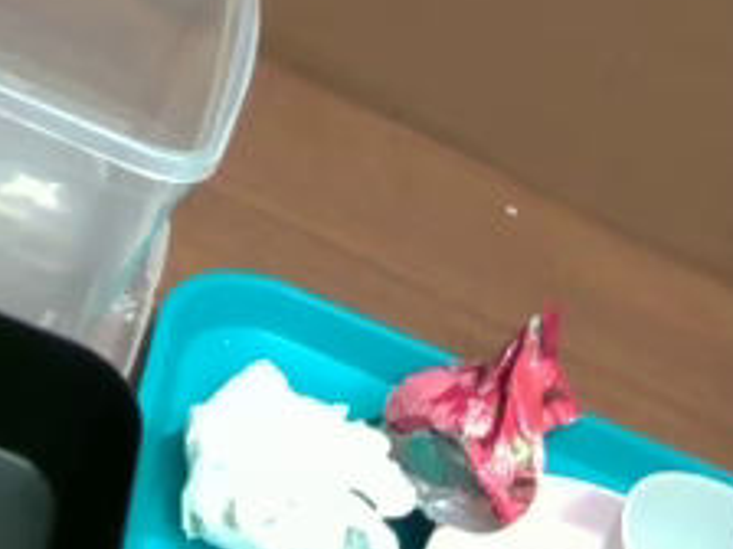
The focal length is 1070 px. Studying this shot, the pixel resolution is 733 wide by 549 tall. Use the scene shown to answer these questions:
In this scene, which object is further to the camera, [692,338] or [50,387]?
[692,338]

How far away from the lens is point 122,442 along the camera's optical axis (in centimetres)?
28.6

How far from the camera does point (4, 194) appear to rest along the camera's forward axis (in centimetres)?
26.9

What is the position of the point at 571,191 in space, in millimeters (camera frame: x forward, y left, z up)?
(658, -121, 52)

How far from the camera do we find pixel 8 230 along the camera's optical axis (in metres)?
0.275

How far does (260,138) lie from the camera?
1.742 feet

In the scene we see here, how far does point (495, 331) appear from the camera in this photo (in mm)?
501

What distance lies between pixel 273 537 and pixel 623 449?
0.195 meters

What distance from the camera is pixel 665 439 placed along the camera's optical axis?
50.3cm

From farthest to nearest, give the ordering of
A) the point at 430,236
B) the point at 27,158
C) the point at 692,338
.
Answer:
the point at 692,338 > the point at 430,236 > the point at 27,158

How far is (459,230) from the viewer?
562 mm

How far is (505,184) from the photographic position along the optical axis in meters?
0.636

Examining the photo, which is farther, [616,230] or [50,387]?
[616,230]

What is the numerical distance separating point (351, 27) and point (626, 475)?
0.943 feet

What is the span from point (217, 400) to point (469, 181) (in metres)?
0.319

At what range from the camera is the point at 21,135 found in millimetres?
257

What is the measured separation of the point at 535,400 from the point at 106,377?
173mm

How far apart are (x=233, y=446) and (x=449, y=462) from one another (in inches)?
2.62

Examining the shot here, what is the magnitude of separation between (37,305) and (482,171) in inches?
15.09

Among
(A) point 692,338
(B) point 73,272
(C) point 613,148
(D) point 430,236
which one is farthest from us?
(C) point 613,148

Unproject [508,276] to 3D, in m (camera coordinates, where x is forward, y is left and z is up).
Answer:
(0.551, -0.069, 0.000)

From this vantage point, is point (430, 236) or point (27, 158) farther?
point (430, 236)

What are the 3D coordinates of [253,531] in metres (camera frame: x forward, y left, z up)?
(0.304, 0.033, -0.071)
